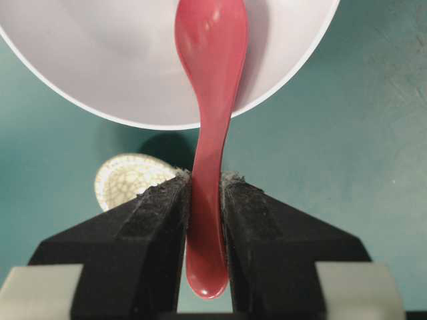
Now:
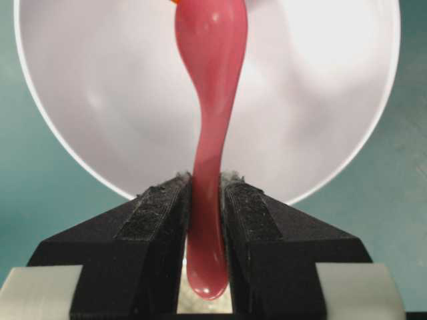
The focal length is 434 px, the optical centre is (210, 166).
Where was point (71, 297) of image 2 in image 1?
on the gripper
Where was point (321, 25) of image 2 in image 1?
out of view
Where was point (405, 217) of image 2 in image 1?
[378, 135]
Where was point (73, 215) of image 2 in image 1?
[48, 153]
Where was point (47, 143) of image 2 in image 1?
[15, 77]
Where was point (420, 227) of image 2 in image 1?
[394, 144]
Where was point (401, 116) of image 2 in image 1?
[369, 26]
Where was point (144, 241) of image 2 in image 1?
on the gripper
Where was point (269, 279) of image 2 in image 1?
on the gripper
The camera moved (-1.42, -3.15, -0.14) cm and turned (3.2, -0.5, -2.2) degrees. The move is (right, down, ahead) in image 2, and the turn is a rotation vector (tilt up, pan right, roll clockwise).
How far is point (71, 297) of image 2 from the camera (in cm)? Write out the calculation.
In image 1: it moves with the camera, so can't triangulate
Estimated depth: about 7.3 cm
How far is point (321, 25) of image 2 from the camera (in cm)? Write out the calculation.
In image 1: out of view, so can't triangulate
Estimated depth: about 19.5 cm
